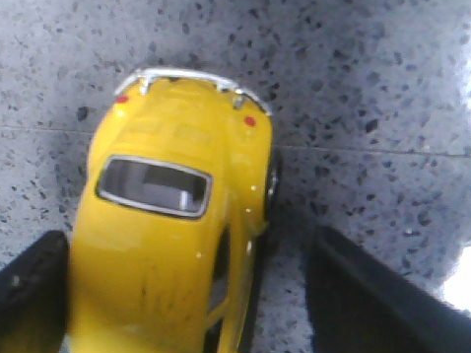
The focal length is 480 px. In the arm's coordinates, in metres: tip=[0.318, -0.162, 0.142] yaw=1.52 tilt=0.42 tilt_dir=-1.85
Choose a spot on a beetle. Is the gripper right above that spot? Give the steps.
Beetle: at (167, 258)
Spot straight below the gripper: (184, 288)
Offset right in the image ≈ 0.001 m
Offset up in the image ≈ 0.015 m
Image right, in the arm's axes = (cos(yaw), sin(yaw)) = (cos(1.52), sin(1.52)) = (0.051, 0.999)
Image up, in the arm's axes = (-sin(yaw), cos(yaw)) = (-0.999, 0.051)
Move = offset right * image right + offset up * image up = 0.001 * (0.051, 0.999) + 0.015 * (-0.999, 0.051) = (-0.015, 0.002) m
Target = tip + move = (0.318, -0.162) + (-0.015, 0.002) = (0.303, -0.160) m
Length of the move = sqrt((-0.015)^2 + 0.002^2) = 0.015 m
Lined up (within 0.02 m)? 0.015 < 0.02, so yes
